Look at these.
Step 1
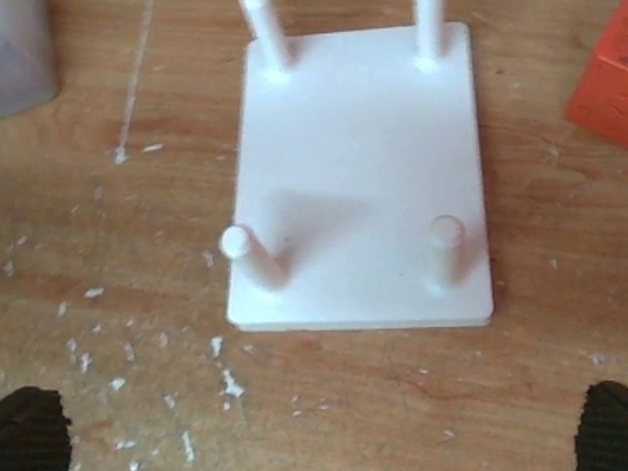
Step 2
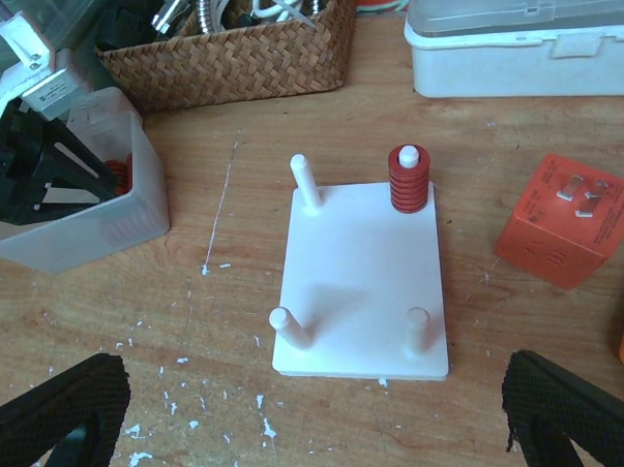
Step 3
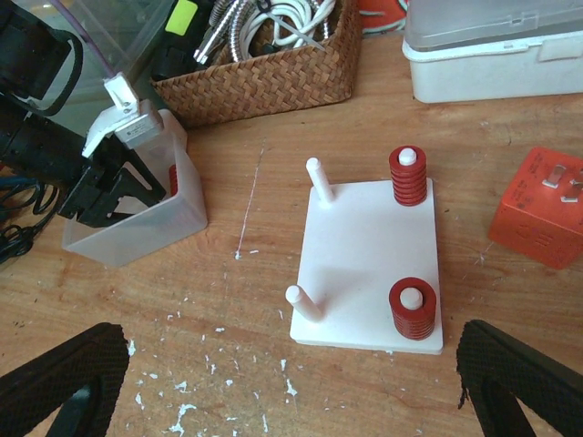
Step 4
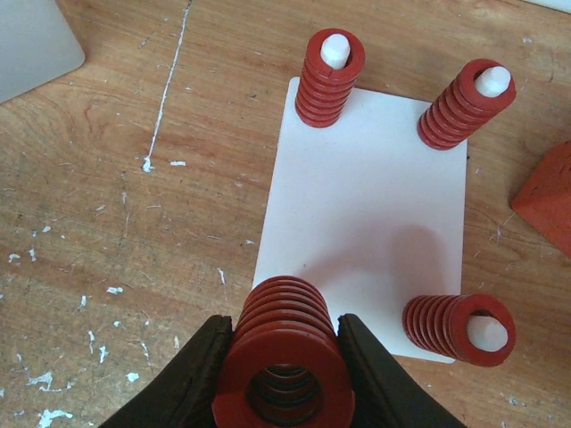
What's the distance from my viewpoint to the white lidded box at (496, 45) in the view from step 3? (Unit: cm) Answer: 32 centimeters
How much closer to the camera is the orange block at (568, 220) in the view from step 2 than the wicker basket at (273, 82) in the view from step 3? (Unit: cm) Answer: 18 centimeters
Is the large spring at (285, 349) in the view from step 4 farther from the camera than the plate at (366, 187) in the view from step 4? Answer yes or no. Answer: No
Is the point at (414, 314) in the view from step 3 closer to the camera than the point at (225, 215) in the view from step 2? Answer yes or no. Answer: Yes
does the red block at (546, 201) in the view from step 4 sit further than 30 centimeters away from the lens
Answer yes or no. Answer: No
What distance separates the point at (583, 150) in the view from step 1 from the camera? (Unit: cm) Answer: 32 centimeters
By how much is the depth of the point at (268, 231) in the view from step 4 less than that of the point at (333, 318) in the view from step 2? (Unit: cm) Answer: 9 centimeters
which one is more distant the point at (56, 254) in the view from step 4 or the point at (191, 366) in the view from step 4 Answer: The point at (56, 254) in the view from step 4
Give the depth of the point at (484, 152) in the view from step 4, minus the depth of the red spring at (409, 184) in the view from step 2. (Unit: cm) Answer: -5 centimeters
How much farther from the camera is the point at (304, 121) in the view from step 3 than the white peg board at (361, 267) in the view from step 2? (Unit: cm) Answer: 15 centimeters
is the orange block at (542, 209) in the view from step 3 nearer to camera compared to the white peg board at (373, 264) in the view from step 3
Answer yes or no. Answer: Yes
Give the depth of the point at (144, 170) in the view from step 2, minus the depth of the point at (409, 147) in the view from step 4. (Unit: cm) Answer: 14 centimeters
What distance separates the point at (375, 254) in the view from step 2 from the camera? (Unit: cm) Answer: 31 centimeters
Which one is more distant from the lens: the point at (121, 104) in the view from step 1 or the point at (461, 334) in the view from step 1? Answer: The point at (121, 104) in the view from step 1
